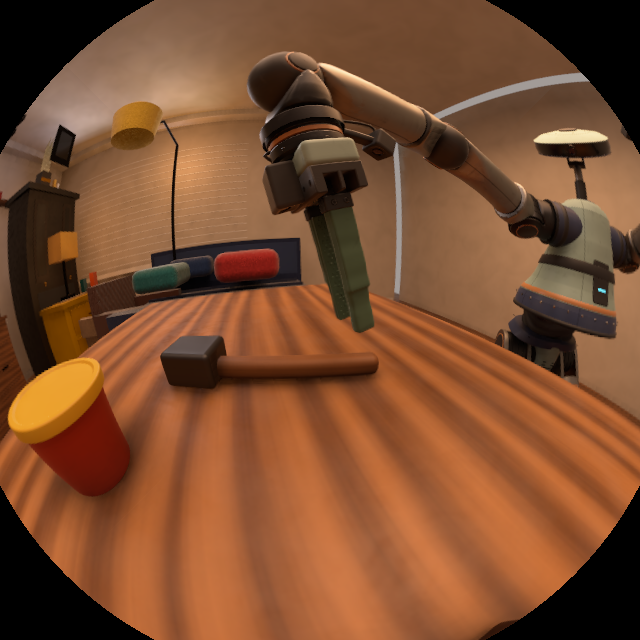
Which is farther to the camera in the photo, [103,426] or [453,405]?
[453,405]

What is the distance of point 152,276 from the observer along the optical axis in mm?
1183

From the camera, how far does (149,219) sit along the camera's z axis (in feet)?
6.750

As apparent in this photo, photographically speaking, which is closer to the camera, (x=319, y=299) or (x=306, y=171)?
(x=306, y=171)

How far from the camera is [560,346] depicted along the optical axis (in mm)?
369

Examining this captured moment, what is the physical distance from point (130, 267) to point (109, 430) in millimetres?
3335

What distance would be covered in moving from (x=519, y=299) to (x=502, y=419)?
1.697 ft

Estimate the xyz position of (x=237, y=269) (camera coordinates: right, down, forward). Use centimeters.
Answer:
(-56.5, -34.6, 138.6)

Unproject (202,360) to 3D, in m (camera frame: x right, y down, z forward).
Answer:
(-0.108, 0.037, 0.177)

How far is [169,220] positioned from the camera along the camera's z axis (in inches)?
85.67

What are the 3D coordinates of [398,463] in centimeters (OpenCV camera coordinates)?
(5.1, 9.3, 11.3)

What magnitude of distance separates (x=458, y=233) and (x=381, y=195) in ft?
4.563

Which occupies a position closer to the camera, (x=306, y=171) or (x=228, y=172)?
(x=306, y=171)

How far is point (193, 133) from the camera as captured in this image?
183.8cm

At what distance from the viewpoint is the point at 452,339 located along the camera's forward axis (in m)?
0.291

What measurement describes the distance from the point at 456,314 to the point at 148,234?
436.5 centimetres

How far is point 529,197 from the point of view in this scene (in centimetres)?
25.2

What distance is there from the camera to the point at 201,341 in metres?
0.204

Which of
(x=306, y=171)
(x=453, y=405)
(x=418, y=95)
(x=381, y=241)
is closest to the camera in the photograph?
(x=306, y=171)

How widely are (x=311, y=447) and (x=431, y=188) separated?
359.9cm

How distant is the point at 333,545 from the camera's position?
0.065m

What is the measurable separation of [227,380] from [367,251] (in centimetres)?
334.7

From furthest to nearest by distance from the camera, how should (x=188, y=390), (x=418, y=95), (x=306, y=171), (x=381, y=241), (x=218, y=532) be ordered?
(x=381, y=241) > (x=418, y=95) > (x=188, y=390) > (x=306, y=171) > (x=218, y=532)
